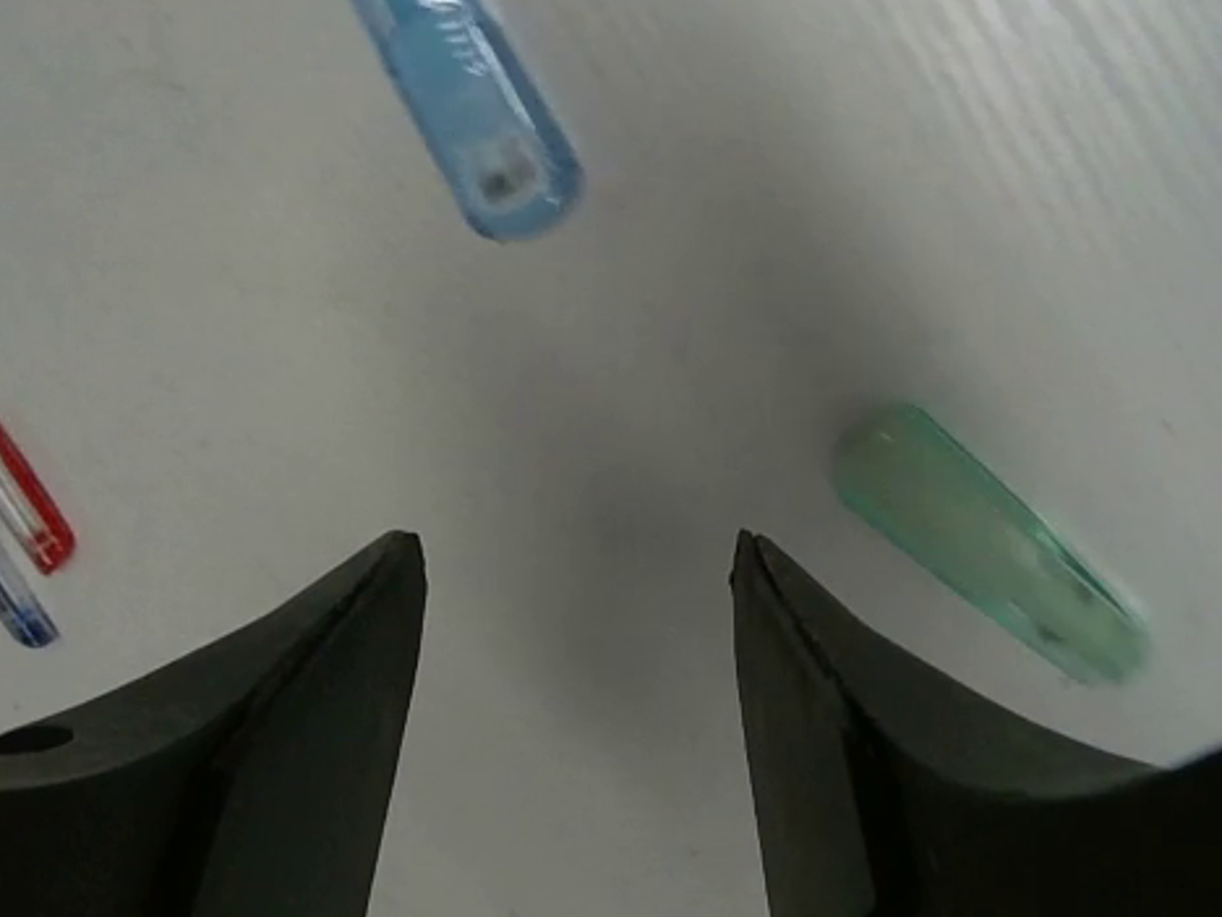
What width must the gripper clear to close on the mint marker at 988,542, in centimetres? Approximately 2.6 cm.
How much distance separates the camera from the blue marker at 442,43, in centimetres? Approximately 21.5 cm.
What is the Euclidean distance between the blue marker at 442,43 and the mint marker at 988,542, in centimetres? Approximately 16.2 cm.
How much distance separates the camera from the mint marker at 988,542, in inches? Approximately 9.1 in.
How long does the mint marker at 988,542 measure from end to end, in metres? Approximately 0.090 m.
